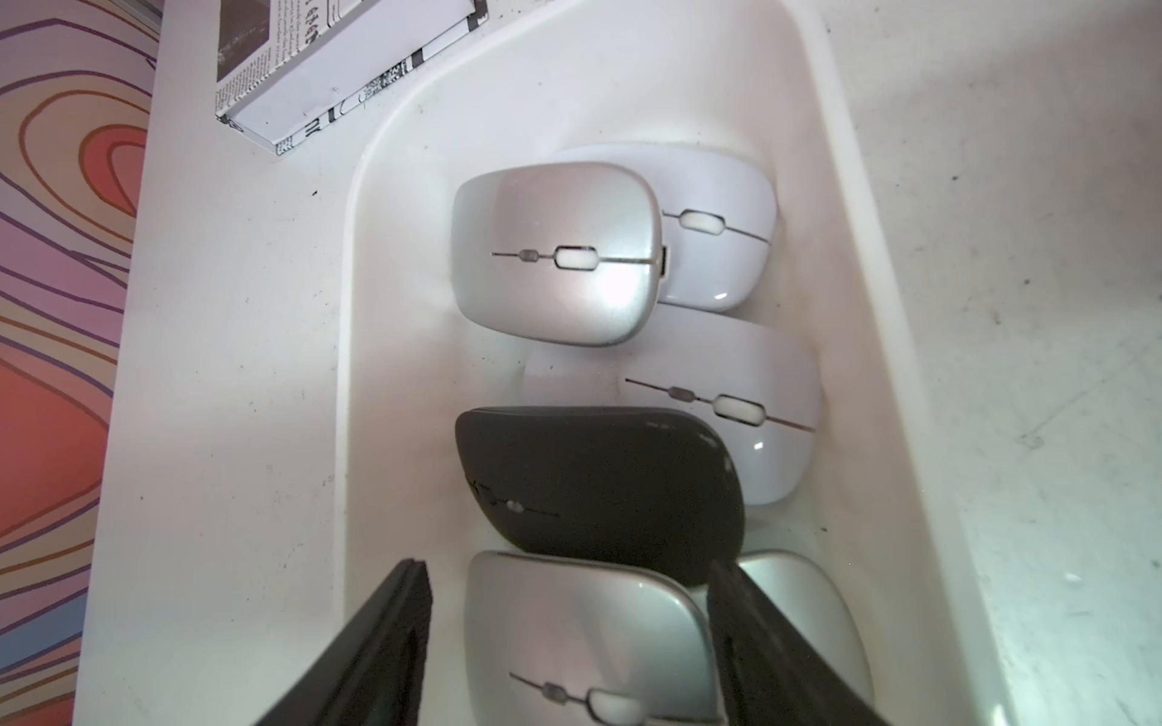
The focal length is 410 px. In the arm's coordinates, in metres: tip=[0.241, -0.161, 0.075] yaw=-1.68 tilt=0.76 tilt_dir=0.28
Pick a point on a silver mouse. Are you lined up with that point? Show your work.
Silver mouse: at (584, 635)
Where the gripper would land if it went straight down: (609, 564)
Error right in the picture ≈ -0.007 m
Error up in the picture ≈ -0.018 m
Picture right, in the arm's axes = (cos(yaw), sin(yaw)) = (cos(-1.68), sin(-1.68)) = (-0.109, -0.994)
Picture up, in the arm's axes = (-sin(yaw), cos(yaw)) = (0.994, -0.109)
Move = error right × picture right + error up × picture up = -0.007 × (-0.109, -0.994) + (-0.018) × (0.994, -0.109) = (-0.017, 0.009) m
Target = tip + move = (0.241, -0.161) + (-0.017, 0.009) = (0.224, -0.152) m
Length of the move = √((-0.017)² + 0.009²) = 0.019 m
Lined up (within 0.02 m)? 0.019 < 0.02, so yes
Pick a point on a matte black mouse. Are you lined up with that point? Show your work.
Matte black mouse: at (596, 485)
Where the gripper would land if it went straight down: (609, 564)
Error right in the picture ≈ -0.004 m
Error up in the picture ≈ 0.020 m
Picture right, in the arm's axes = (cos(yaw), sin(yaw)) = (cos(-1.68), sin(-1.68)) = (-0.109, -0.994)
Picture up, in the arm's axes = (-sin(yaw), cos(yaw)) = (0.994, -0.109)
Move = error right × picture right + error up × picture up = -0.004 × (-0.109, -0.994) + 0.020 × (0.994, -0.109) = (0.020, 0.002) m
Target = tip + move = (0.241, -0.161) + (0.020, 0.002) = (0.261, -0.159) m
Length of the move = √(0.020² + 0.002²) = 0.02010 m
Lined up (within 0.02 m)? 0.02010 ≥ 0.02, so no
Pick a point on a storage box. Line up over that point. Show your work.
Storage box: at (351, 378)
Where the gripper would land if it went straight down: (609, 564)
Error right in the picture ≈ -0.085 m
Error up in the picture ≈ 0.053 m
Picture right, in the arm's axes = (cos(yaw), sin(yaw)) = (cos(-1.68), sin(-1.68)) = (-0.109, -0.994)
Picture up, in the arm's axes = (-sin(yaw), cos(yaw)) = (0.994, -0.109)
Move = error right × picture right + error up × picture up = -0.085 × (-0.109, -0.994) + 0.053 × (0.994, -0.109) = (0.062, 0.079) m
Target = tip + move = (0.241, -0.161) + (0.062, 0.079) = (0.303, -0.082) m
Length of the move = √(0.062² + 0.079²) = 0.100 m
Already lined up (within 0.02 m)? 0.100 ≥ 0.02, so no
